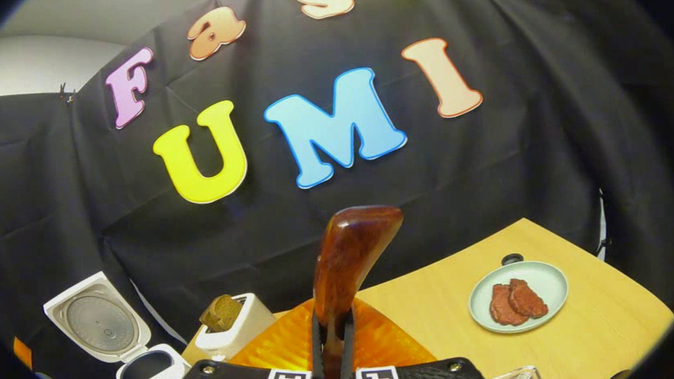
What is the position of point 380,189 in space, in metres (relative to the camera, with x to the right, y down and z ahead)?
(0.131, 0.002, 0.779)

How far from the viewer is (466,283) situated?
0.53 meters

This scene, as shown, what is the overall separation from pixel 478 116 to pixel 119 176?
1352 mm

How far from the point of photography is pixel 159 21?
0.66 metres

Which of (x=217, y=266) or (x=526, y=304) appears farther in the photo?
(x=217, y=266)

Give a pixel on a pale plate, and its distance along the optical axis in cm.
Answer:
(521,285), 39.5 cm

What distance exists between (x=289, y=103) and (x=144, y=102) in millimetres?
590

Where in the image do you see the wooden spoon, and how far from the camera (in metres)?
[348, 257], 0.095 metres

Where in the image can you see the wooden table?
[441, 297]

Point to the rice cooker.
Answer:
[150,378]

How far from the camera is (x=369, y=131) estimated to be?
755mm

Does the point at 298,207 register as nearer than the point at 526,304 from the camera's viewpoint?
No

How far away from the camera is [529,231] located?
22.35 inches

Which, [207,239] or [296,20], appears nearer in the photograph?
[296,20]

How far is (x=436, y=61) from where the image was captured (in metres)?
0.70

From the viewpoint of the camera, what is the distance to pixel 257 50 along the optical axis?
727 millimetres

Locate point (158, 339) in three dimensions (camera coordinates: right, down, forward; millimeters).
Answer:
(-878, 854, 842)

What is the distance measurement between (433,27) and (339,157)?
2.044ft

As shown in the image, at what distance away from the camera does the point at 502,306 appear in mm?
384

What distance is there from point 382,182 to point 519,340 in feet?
2.01

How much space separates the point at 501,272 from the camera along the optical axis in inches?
18.44
